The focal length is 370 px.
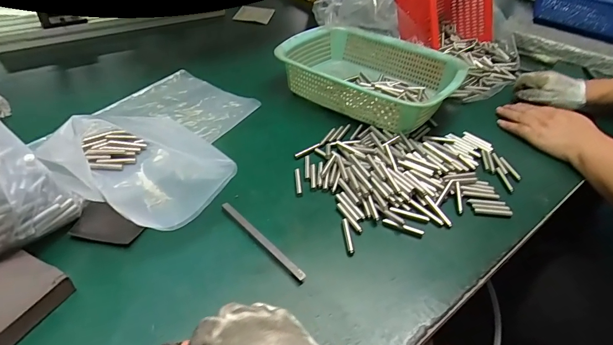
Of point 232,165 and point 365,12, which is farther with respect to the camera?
point 365,12

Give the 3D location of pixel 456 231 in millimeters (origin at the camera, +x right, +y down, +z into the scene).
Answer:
(183, 72, 456)

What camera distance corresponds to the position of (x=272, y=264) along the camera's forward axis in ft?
1.296

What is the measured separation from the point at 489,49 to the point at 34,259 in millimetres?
949

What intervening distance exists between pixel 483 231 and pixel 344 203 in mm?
173

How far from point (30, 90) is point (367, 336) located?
84.8 centimetres

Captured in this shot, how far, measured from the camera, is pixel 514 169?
1.815 ft

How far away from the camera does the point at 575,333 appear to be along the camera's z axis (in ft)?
1.746

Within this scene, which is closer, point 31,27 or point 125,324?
point 125,324

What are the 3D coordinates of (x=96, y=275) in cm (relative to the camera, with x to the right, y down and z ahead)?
(-21.2, 10.3, 37.7)

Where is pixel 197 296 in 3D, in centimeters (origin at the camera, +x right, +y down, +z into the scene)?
(-10.6, 12.1, 36.4)

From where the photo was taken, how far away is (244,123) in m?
0.604

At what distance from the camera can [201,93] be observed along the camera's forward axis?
659 mm

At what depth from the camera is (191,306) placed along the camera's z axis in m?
0.356

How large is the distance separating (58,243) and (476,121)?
0.645 metres

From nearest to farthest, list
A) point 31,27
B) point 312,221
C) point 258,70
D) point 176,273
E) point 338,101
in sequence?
point 176,273 → point 312,221 → point 338,101 → point 31,27 → point 258,70

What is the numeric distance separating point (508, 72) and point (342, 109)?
0.463 m

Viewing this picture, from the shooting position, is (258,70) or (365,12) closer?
(365,12)

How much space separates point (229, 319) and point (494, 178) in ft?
1.473

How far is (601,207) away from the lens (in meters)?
0.560

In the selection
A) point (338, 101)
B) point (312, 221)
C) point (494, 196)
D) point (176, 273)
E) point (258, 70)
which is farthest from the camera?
point (258, 70)

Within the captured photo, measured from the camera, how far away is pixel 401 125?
22.74 inches

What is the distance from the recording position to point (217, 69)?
1.035 metres
